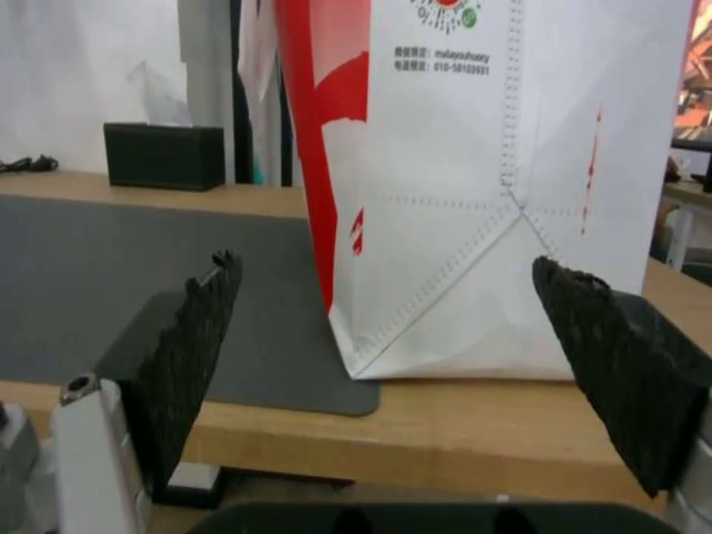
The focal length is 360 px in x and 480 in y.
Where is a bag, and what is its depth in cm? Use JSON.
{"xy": [475, 186], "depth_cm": 21.7}
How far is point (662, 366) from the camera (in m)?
0.077
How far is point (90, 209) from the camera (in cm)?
57.1
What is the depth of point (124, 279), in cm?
37.3
